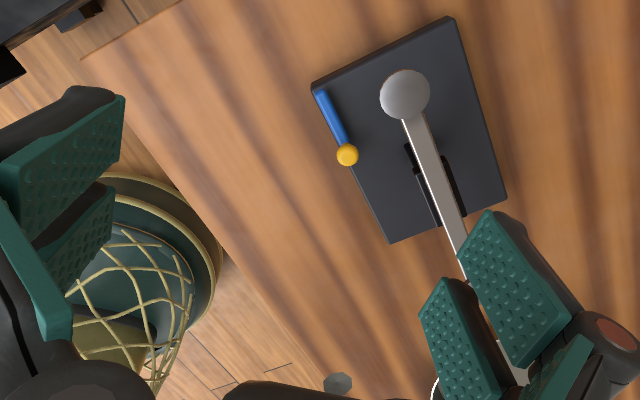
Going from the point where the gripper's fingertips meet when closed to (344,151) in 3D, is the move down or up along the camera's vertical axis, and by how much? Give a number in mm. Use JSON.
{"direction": "up", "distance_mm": 42}

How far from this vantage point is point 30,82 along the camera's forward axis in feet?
3.510

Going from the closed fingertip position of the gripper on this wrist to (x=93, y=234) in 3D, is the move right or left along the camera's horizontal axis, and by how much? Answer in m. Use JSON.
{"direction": "left", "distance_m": 0.057}

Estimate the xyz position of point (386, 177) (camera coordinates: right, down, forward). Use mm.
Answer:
(54, -18, 337)

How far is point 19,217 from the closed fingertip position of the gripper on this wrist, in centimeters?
7.5

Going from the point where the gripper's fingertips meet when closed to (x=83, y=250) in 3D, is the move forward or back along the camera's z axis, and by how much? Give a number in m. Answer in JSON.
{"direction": "back", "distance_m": 0.019}

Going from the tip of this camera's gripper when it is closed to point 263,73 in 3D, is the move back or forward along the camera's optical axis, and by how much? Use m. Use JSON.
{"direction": "forward", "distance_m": 0.175}

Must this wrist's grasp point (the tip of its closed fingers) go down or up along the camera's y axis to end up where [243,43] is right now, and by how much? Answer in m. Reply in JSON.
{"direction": "up", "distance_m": 0.121}

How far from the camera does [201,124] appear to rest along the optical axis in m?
0.330

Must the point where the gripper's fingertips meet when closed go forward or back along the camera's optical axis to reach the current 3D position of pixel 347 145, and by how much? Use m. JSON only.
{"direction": "forward", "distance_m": 0.159}

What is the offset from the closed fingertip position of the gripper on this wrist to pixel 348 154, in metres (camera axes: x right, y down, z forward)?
(0.028, -0.040, 0.159)

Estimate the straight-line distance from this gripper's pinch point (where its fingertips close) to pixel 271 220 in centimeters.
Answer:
24.6

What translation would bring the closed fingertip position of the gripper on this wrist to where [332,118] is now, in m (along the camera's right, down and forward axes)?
(0.017, -0.066, 0.163)

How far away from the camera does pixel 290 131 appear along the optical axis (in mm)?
335

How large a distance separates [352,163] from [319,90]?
0.057 metres

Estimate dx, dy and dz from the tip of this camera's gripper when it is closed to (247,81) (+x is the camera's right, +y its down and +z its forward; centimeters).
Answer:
(-4.7, -9.7, 17.8)

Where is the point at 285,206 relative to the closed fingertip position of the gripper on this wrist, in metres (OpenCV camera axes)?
(-0.023, -0.002, 0.236)

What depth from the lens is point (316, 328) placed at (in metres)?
0.453
